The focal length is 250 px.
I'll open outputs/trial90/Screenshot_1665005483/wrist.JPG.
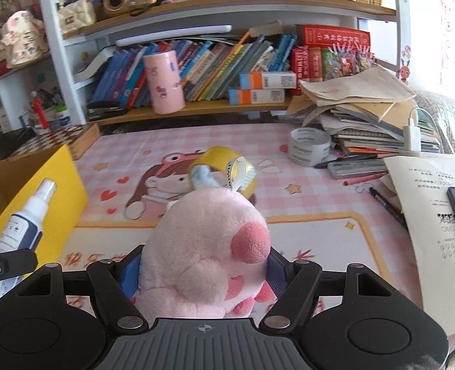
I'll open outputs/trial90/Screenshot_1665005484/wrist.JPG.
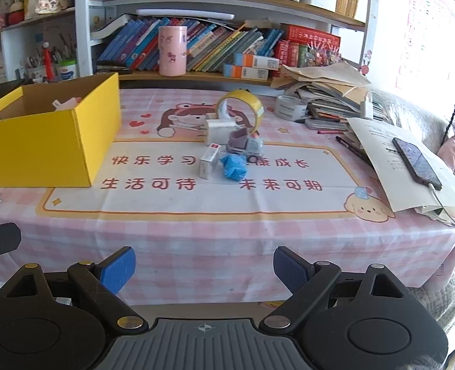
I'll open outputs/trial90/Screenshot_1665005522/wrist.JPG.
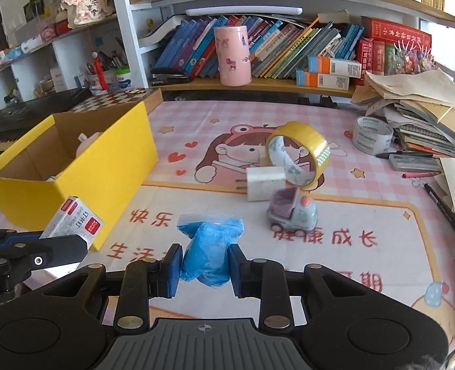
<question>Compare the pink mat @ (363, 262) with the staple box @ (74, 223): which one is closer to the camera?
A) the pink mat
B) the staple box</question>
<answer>B</answer>
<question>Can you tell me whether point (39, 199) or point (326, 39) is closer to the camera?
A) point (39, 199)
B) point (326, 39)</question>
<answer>A</answer>
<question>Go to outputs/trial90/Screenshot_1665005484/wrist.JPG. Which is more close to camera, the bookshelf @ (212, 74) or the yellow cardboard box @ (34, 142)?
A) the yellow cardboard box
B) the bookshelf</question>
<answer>A</answer>
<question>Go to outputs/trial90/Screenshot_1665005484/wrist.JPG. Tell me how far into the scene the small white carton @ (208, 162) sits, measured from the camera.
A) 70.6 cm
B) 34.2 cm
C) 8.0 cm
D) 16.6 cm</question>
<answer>B</answer>
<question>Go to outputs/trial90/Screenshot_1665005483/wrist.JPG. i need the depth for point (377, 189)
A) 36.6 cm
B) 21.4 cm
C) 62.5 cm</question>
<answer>A</answer>
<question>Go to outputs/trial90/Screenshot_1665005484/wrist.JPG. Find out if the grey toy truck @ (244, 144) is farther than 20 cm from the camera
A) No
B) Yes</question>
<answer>B</answer>
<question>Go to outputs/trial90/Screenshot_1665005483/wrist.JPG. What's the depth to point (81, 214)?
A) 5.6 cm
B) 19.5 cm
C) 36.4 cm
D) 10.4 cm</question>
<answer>C</answer>
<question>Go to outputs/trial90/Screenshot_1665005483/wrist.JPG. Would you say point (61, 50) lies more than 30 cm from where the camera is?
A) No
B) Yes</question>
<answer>B</answer>
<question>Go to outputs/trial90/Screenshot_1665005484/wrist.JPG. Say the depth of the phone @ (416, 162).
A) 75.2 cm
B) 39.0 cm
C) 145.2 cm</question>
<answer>B</answer>
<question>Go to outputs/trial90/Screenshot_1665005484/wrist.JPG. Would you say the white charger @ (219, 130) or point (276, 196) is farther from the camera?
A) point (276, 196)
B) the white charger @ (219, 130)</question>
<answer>B</answer>
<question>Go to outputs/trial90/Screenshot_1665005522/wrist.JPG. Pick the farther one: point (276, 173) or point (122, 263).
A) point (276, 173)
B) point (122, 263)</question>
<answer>A</answer>
